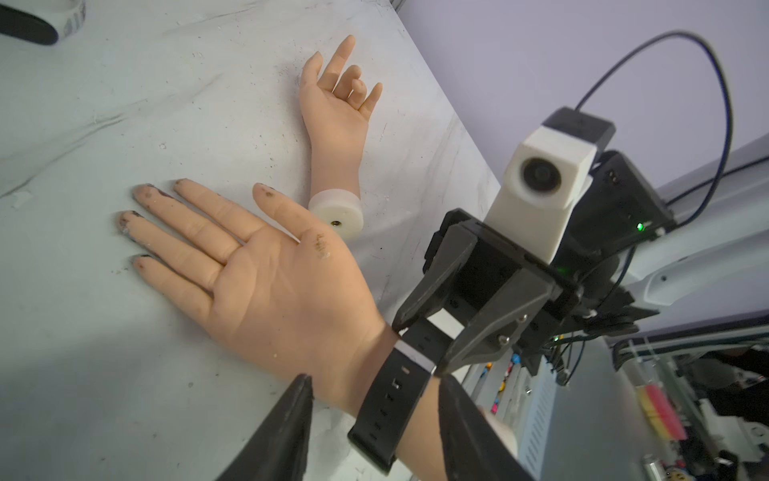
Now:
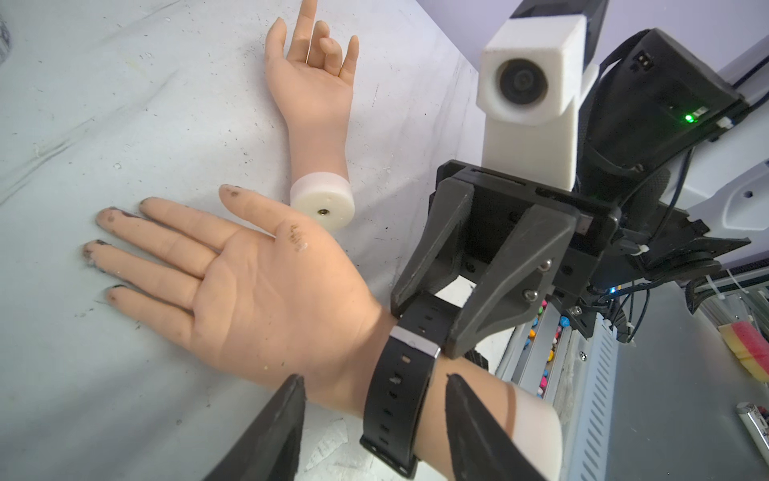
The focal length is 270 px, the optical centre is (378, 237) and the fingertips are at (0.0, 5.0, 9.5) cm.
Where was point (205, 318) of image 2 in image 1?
[224, 300]
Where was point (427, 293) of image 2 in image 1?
[424, 318]
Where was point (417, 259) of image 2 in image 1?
[423, 287]
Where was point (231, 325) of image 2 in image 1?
[247, 311]
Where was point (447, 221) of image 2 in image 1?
[452, 262]
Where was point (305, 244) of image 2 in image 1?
[327, 254]
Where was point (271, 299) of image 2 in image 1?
[287, 295]
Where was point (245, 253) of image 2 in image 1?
[268, 250]
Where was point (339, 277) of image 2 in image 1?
[353, 289]
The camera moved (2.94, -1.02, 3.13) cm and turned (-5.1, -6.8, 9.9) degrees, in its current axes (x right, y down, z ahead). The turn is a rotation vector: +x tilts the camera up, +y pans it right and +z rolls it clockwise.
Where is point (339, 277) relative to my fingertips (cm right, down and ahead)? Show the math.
Same point in image 1: (353, 289)
Lens distortion: small
With the camera's turn undone = (353, 289) rotated by (5.1, 6.8, -9.9) degrees = (392, 265)
Parallax in x = 392 - 339 = 53 px
Pixels from centre = 392 - 378 = 14 px
Depth = (focal length × move right - pixels from centre × move ahead) / parallax = (270 × 2.94 - 14 × 3.13) / 53 = (793.8 - 43.82) / 53 = 749.98 / 53 = 14.2 cm
Right of the camera = (x - centre x) × depth / focal length = (339 - 378) × 14.2 / 270 = -2.1 cm
Down from the camera = (y - centre y) × depth / focal length = (277 - 237) × 14.2 / 270 = 2.1 cm
Offset = (right, down, depth) - fingertips = (-2.1, 2.1, 14.2) - (0.0, 5.0, 9.5) = (-2.1, -2.9, 4.7) cm
Between the fingers? no
